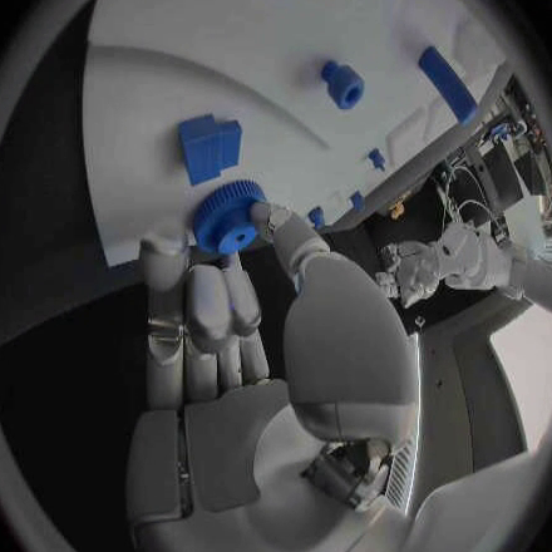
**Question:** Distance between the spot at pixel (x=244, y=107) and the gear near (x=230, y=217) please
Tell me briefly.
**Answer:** Close to 63 mm.

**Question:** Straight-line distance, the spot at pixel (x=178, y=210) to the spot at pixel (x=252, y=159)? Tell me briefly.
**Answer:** 60 mm or so.

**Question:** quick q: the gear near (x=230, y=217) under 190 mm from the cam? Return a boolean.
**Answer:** True

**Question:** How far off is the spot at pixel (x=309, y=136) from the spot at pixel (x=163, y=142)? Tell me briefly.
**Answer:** roughly 95 mm

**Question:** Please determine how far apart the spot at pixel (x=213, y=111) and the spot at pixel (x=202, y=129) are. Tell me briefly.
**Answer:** About 12 mm apart.

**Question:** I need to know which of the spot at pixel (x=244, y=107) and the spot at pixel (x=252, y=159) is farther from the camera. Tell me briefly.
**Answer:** the spot at pixel (x=252, y=159)

